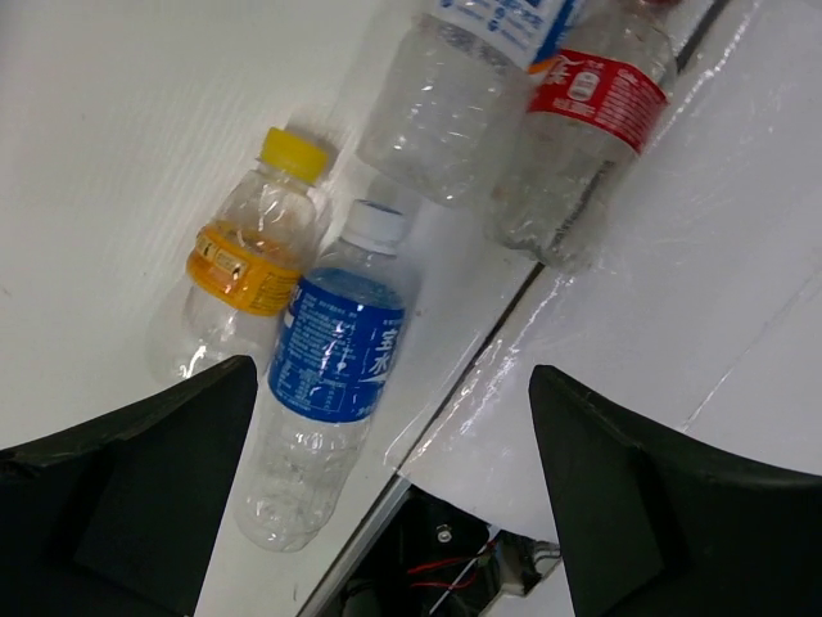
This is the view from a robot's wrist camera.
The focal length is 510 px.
- What's the real length of the yellow cap, longest dimension, in cm?
- Around 3.1 centimetres
- Is the blue-labelled bottle located at <349, 309> more than 8.2 centimetres wide, edge to edge? Return a boolean.
- False
- Estimate the camera's range to the yellow-labelled bottle located at <252, 253>. (in cm)
- Around 24.7 centimetres
- How wide does the hand have to open to take the yellow cap, in cm?
- Around 1.8 centimetres
- What is the distance between the yellow-labelled bottle located at <252, 253> and the blue-labelled bottle located at <349, 309>, measured point to point, in cm?
- Around 5.5 centimetres
